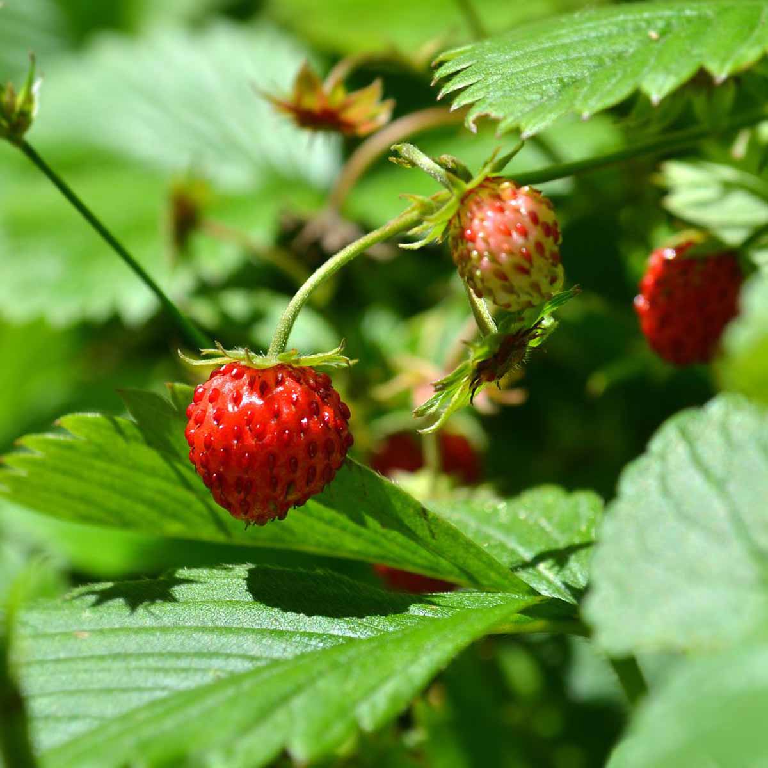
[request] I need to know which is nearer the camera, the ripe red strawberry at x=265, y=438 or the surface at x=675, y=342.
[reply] The ripe red strawberry at x=265, y=438
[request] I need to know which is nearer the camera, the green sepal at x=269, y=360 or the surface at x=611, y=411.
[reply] The green sepal at x=269, y=360
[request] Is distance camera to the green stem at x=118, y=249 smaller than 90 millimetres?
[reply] No
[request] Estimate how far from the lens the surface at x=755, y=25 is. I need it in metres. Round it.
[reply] About 0.14 metres
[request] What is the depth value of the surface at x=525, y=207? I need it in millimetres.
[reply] About 135 millimetres
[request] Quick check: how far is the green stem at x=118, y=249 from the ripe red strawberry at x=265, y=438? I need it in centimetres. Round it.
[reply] About 3 centimetres
